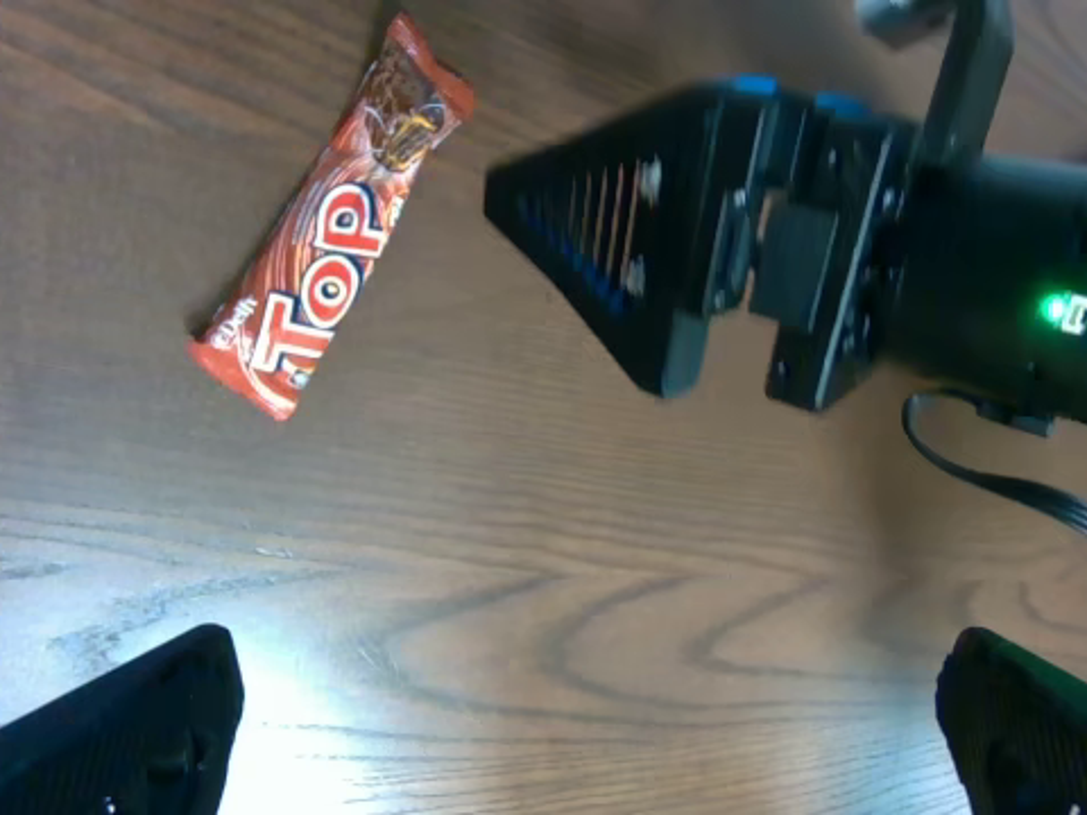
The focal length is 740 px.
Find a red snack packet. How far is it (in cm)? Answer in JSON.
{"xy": [261, 347], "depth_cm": 30.1}
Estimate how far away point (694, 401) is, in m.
0.43
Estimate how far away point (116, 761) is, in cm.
7.3
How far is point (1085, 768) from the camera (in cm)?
6.7
